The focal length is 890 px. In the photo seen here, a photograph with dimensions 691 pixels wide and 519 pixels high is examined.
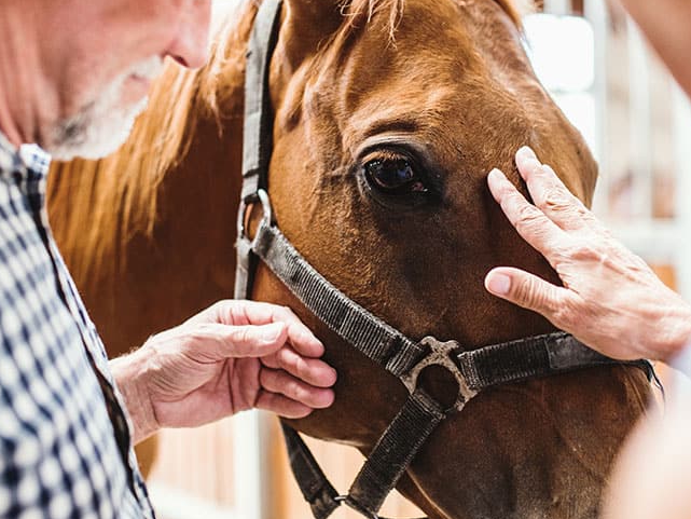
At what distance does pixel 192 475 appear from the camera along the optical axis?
176 inches

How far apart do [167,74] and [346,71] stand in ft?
1.30

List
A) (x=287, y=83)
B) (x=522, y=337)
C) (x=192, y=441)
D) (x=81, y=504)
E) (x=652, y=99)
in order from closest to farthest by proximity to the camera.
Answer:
1. (x=81, y=504)
2. (x=522, y=337)
3. (x=287, y=83)
4. (x=652, y=99)
5. (x=192, y=441)

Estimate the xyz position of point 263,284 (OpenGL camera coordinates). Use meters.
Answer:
(-0.11, -0.03, -1.24)

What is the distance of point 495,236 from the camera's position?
1.08 meters

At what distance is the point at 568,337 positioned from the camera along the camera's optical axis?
1.05 m

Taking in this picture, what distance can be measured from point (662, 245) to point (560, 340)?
1.95 meters

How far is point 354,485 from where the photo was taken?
1196 mm

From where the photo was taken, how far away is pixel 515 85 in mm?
1151

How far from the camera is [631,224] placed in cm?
301

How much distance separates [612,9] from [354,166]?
0.53 m

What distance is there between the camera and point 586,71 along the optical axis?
3.51m

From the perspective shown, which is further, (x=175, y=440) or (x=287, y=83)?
(x=175, y=440)

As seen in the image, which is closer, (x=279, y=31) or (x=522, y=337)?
(x=522, y=337)

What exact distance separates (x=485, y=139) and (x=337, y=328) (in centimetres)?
30

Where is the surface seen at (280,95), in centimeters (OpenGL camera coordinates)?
(-9, 24, -127)

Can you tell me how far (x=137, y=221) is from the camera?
141 centimetres

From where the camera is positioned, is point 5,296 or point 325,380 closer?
point 5,296

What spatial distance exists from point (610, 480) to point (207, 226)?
2.26 feet

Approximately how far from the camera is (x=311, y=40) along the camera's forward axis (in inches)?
49.1

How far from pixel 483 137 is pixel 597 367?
311 millimetres

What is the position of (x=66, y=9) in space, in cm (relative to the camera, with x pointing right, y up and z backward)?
(-23, 20, -72)

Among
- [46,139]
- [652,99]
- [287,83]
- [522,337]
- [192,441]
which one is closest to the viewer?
[46,139]
